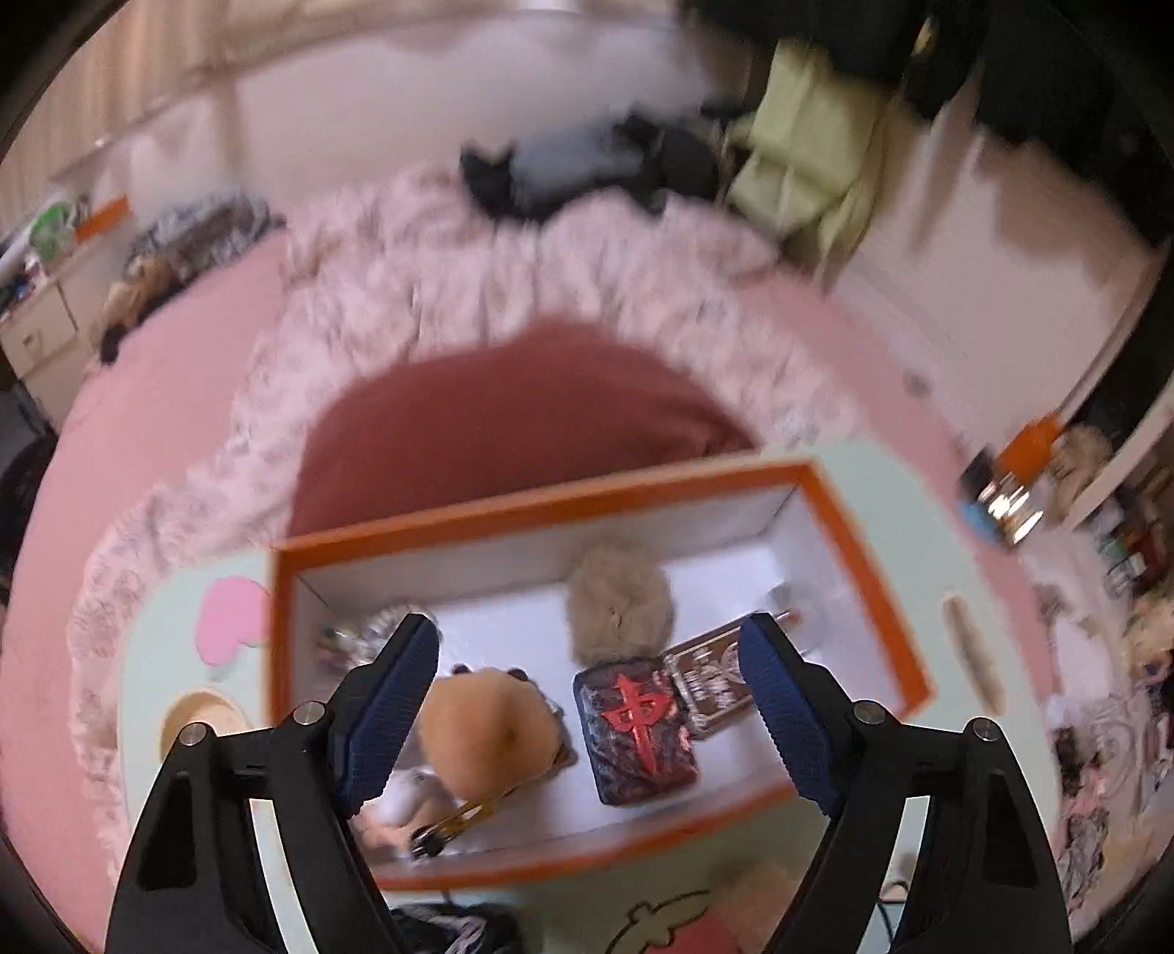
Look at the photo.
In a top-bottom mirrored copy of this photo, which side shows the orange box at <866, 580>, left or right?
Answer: Right.
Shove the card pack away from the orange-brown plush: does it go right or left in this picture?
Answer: Right.
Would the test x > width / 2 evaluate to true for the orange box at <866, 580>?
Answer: Yes.
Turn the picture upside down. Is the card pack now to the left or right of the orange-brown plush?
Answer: Left.
